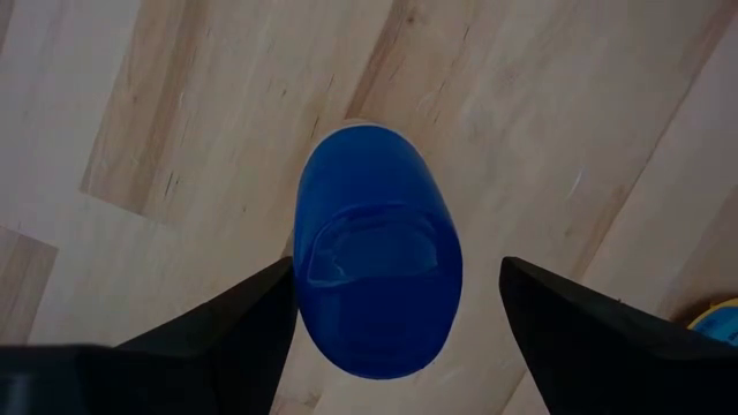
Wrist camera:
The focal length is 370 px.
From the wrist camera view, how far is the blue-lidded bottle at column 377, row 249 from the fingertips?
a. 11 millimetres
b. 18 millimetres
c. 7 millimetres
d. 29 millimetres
d
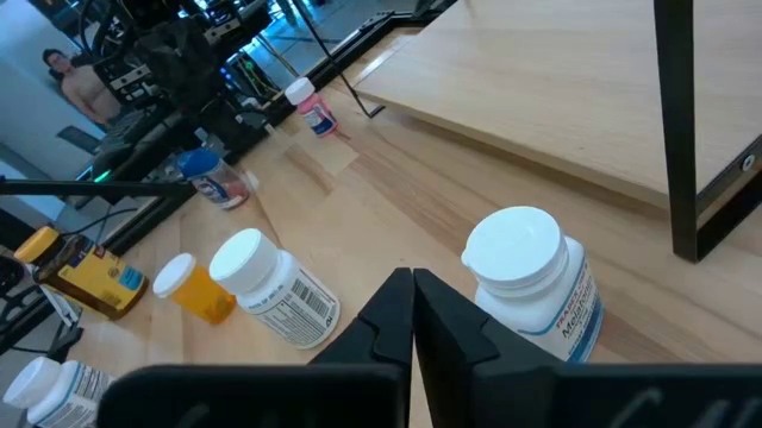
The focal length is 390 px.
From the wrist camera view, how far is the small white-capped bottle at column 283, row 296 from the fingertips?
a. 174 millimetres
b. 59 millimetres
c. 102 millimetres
a
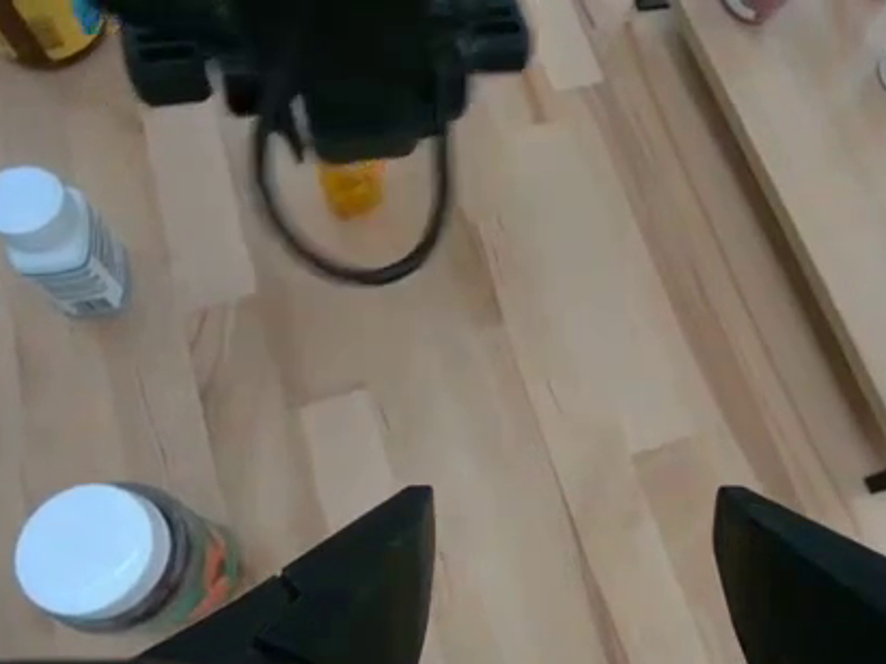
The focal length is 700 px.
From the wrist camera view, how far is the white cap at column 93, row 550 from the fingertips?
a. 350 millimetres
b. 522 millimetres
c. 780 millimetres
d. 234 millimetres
d
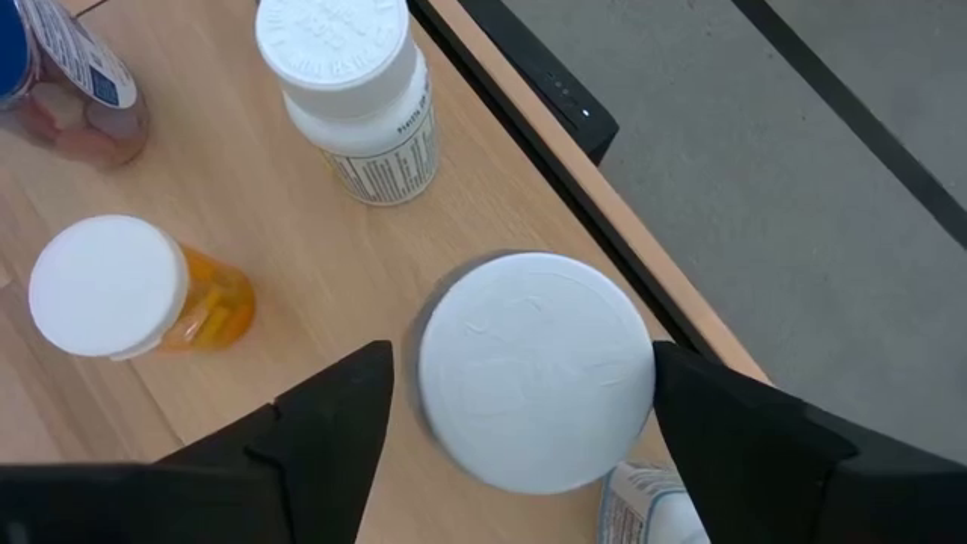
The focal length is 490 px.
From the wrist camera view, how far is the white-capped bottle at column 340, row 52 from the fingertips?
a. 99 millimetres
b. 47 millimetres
a
